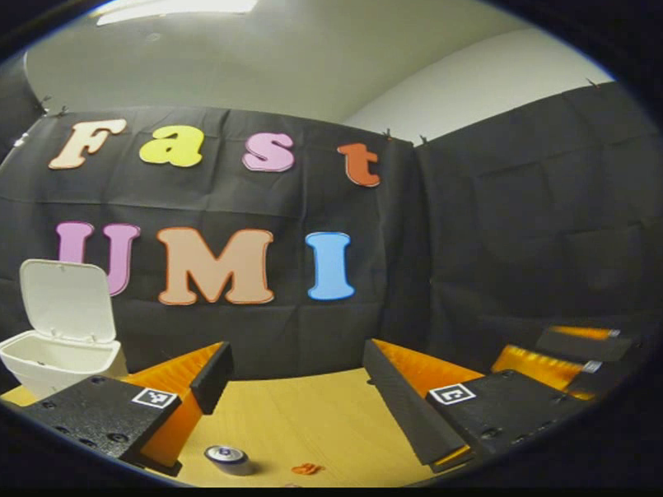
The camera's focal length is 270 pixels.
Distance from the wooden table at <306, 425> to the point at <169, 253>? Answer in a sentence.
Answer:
From the point at <169, 253> to the wooden table at <306, 425> it is 65.4 cm.
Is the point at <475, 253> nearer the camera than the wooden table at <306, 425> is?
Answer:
No.
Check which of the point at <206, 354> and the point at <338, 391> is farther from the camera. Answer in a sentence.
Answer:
Of the point at <206, 354> and the point at <338, 391>, the more distant from the viewpoint is the point at <338, 391>.
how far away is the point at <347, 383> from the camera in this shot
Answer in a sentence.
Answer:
The distance between the lens and the point at <347, 383> is 75.3 cm.
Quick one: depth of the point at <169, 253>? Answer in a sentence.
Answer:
The z-distance from the camera to the point at <169, 253> is 64.9 cm.
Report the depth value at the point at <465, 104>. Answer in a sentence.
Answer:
Along the camera's viewing axis, the point at <465, 104> is 111.8 cm out.
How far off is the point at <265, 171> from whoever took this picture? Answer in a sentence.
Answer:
The camera depth at the point at <265, 171> is 84.4 cm.
